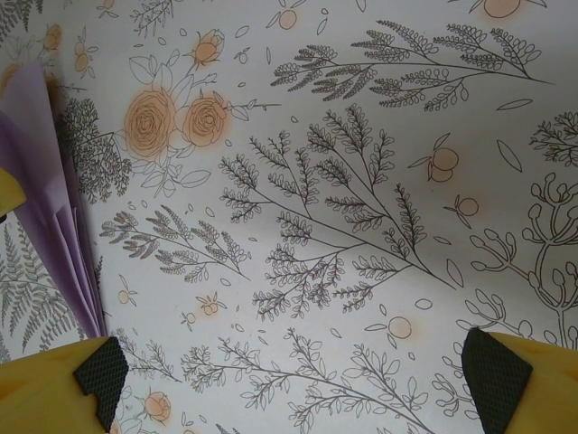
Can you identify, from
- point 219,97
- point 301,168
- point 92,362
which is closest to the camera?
point 92,362

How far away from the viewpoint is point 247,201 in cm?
17.5

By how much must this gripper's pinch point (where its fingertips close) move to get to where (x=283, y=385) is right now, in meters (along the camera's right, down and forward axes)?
(-0.005, 0.044, 0.072)

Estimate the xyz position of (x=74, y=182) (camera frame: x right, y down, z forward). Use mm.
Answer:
(-144, -23, 232)

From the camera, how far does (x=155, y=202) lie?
0.201m

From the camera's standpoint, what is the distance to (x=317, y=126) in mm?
160

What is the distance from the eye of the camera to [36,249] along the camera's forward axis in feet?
0.788

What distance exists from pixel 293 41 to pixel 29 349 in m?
0.274

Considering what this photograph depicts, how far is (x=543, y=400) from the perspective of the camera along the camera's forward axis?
67 millimetres

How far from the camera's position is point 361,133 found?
0.498ft

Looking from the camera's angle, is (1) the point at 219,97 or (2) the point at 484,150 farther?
(1) the point at 219,97

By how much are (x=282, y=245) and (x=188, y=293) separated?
0.063 meters

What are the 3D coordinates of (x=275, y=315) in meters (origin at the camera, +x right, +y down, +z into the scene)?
(-0.007, 0.047, 0.167)

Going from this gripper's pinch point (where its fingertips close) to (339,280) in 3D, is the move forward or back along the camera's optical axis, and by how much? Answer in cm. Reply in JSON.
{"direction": "forward", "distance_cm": 6.2}

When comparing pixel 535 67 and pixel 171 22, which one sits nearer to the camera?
pixel 535 67

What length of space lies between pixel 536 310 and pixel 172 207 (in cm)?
17.4

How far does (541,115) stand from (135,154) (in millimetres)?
200

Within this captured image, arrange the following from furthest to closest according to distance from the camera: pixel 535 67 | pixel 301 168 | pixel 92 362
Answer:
pixel 301 168
pixel 535 67
pixel 92 362

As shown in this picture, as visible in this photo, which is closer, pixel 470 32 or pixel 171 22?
pixel 470 32

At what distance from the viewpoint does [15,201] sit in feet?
0.625

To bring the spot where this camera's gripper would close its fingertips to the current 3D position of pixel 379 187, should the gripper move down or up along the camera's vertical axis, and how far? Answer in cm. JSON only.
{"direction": "up", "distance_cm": 4.8}

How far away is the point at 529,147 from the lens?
0.126m

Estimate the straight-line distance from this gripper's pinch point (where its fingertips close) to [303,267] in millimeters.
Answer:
70

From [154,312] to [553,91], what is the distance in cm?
21.1

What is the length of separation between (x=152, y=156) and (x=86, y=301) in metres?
0.102

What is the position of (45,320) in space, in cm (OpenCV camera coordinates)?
(-17.2, 7.2, 24.3)

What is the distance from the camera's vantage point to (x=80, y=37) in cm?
23.2
